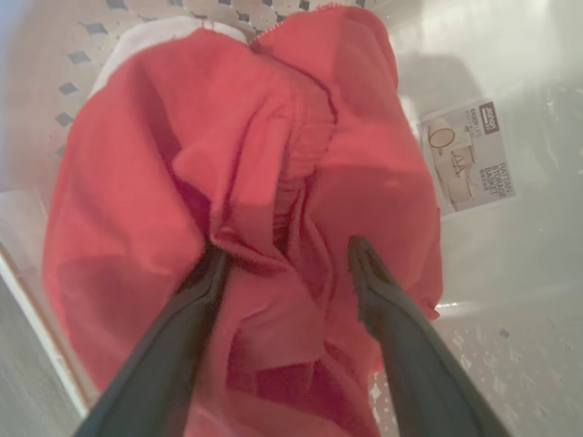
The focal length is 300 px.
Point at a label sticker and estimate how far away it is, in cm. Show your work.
Pixel: (461, 140)
Edge pixels: (453, 110), (478, 205)
Apparent size = √((478 − 453)² + (205 − 110)²) = 98 px
Real size ≈ 5.9 cm
Depth = focal length × real size / apparent size = 300 × 5.9 / 98 = 18.1 cm
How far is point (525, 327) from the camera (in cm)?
18.3
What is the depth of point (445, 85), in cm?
17.1
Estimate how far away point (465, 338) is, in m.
0.194
